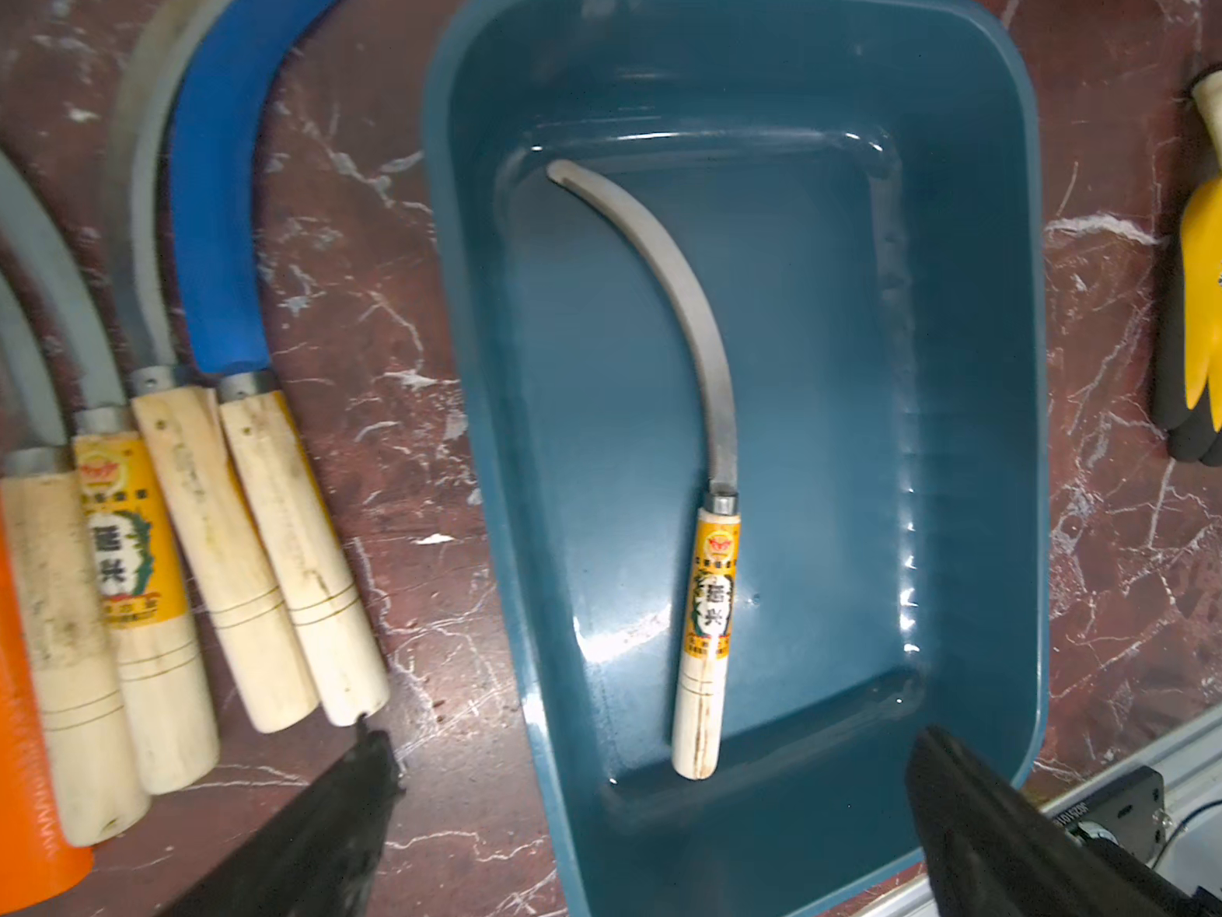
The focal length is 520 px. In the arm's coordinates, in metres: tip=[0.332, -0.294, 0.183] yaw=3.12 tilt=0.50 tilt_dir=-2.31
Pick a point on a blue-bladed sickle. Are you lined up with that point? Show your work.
Blue-bladed sickle: pixel (253, 36)
Where the gripper would land: (541, 538)
Gap right in the picture ≈ -0.099 m
Gap up in the picture ≈ 0.187 m
Picture right, in the arm's axes = (cos(yaw), sin(yaw)) = (cos(3.12), sin(3.12)) = (-1.000, 0.022)
Picture up, in the arm's axes = (-sin(yaw), cos(yaw)) = (-0.022, -1.000)
Move = gap right * picture right + gap up * picture up = -0.099 * (-1.000, 0.022) + 0.187 * (-0.022, -1.000) = (0.095, -0.189) m
Goal = tip + move = (0.332, -0.294) + (0.095, -0.189) = (0.427, -0.483) m
Length of the move = sqrt(0.095^2 + (-0.189)^2) = 0.212 m
Lined up (within 0.02 m)? 0.212 >= 0.02, so no
